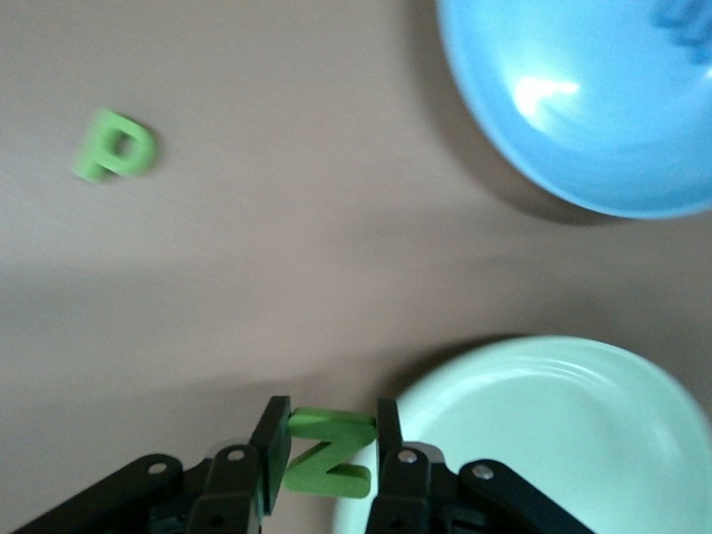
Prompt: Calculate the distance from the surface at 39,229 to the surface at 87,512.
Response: 14.5 cm

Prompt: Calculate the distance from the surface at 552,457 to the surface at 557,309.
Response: 7.6 cm

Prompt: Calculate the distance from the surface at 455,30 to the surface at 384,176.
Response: 6.9 cm

